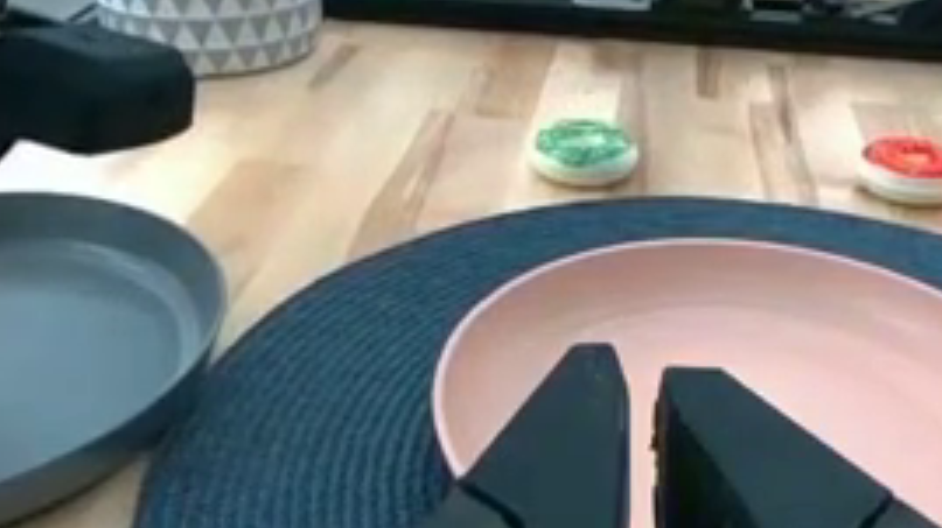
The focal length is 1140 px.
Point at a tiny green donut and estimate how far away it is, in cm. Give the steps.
Position in the image: (583, 145)
Opposite edges: (530, 153), (635, 153)
Size in pixels = 635 − 530 = 105 px
True size ≈ 5.4 cm
Depth = focal length × true size ÷ size in pixels = 1140 × 5.4 ÷ 105 = 58.6 cm
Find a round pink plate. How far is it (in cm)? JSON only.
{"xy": [884, 365], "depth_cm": 39.6}
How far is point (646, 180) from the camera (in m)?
0.583
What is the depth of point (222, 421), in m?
0.379
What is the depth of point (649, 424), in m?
0.091
